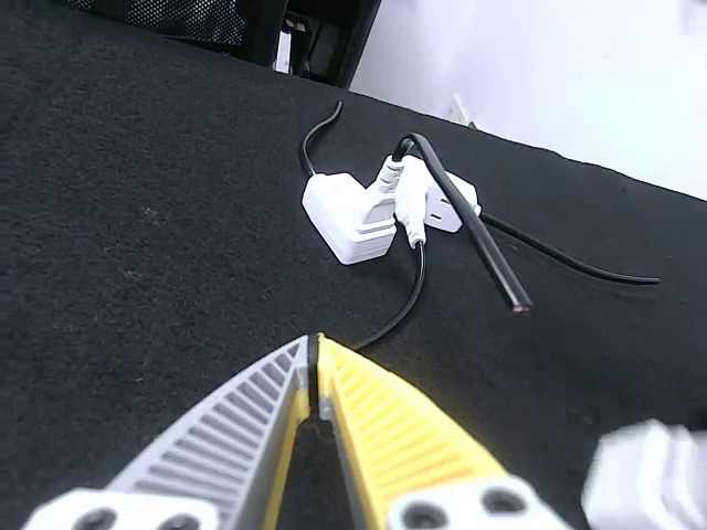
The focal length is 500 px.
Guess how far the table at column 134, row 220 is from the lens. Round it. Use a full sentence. The camera depth at the table at column 134, row 220 is 22 cm.
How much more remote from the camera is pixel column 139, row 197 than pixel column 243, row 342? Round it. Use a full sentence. The additional distance from the camera to pixel column 139, row 197, beyond pixel column 243, row 342, is 4 cm.
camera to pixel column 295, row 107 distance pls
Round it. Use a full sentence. From the lens, pixel column 295, row 107 is about 34 cm away.
